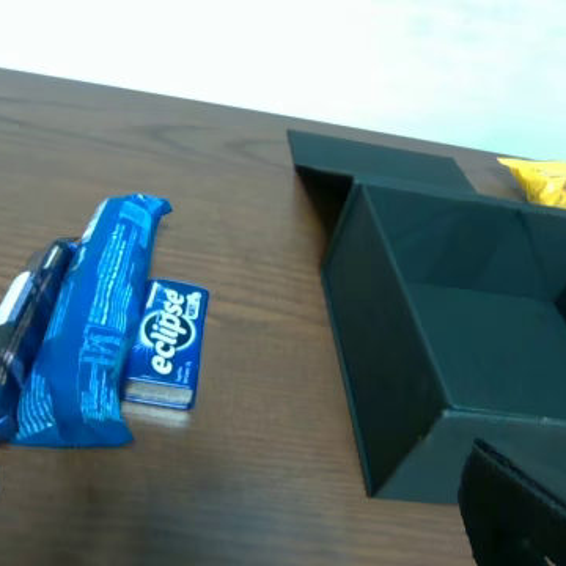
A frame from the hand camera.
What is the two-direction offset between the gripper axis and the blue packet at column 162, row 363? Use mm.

left by 32, down by 85

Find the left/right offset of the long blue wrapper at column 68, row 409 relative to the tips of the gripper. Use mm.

left by 70

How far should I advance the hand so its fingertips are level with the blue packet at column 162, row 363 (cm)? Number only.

15.4

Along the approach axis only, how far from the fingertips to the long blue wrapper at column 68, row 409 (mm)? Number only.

113

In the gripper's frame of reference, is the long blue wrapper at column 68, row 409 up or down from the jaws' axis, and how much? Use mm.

down by 82

